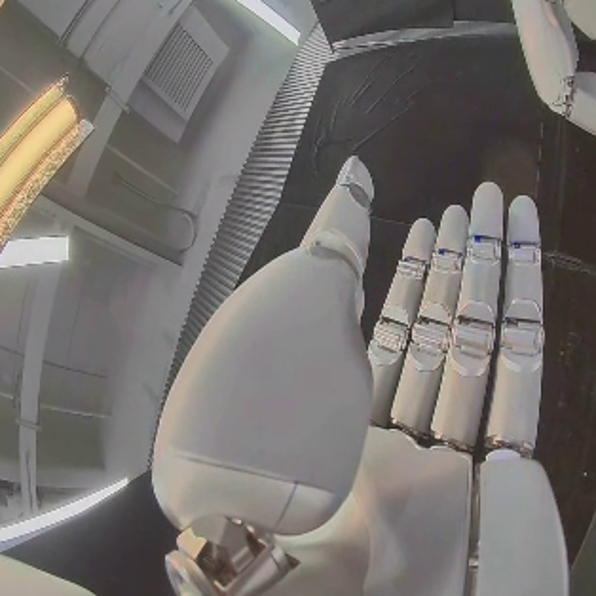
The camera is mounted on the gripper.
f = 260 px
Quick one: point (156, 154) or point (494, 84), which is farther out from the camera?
point (156, 154)
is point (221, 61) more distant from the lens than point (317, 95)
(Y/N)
Y
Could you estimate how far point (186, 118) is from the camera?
approx. 6.0 feet
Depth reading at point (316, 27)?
approx. 5.3 feet
